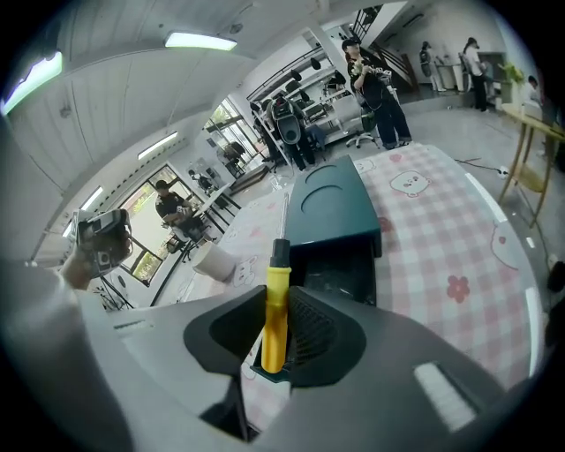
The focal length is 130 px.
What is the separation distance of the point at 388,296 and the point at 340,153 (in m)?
2.625

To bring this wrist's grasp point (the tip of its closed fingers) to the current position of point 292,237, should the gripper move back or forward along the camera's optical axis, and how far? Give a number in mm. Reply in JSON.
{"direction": "forward", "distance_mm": 102}

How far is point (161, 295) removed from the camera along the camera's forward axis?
10.620ft

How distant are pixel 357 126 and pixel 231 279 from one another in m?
2.759

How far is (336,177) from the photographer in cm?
24.7

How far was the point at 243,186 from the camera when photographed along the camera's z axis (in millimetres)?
4567

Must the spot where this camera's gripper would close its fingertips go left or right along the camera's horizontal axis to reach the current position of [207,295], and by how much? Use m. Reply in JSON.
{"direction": "left", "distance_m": 0.213}

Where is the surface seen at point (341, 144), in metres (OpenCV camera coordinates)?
(1.262, -1.643, 2.358)

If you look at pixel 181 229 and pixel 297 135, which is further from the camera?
pixel 181 229

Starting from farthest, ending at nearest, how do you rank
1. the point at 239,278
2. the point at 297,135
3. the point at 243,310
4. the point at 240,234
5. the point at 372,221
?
the point at 297,135, the point at 240,234, the point at 239,278, the point at 372,221, the point at 243,310

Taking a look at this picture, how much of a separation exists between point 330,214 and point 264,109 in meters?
3.338

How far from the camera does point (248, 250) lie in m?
0.382

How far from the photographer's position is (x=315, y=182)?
0.280 meters

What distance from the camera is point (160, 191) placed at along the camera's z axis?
74.62 inches

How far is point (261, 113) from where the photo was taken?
242.5 centimetres

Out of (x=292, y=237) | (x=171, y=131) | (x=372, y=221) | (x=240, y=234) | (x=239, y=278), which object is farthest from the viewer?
(x=171, y=131)

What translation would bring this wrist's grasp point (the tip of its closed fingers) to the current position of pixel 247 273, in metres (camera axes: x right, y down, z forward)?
(-0.072, 0.068, 0.211)

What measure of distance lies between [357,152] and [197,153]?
5536 mm

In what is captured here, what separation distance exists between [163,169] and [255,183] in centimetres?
367.0

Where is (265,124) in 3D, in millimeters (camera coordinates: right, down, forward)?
(-313, -2232, 2555)

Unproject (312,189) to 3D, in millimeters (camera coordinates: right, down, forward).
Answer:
(68, -73, 269)

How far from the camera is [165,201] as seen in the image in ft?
6.517

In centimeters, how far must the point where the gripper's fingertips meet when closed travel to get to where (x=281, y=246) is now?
3.6

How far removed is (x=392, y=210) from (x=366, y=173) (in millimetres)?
150

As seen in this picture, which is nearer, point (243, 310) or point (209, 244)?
point (243, 310)

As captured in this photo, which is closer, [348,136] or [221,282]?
[221,282]

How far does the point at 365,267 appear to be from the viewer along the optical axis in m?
0.160
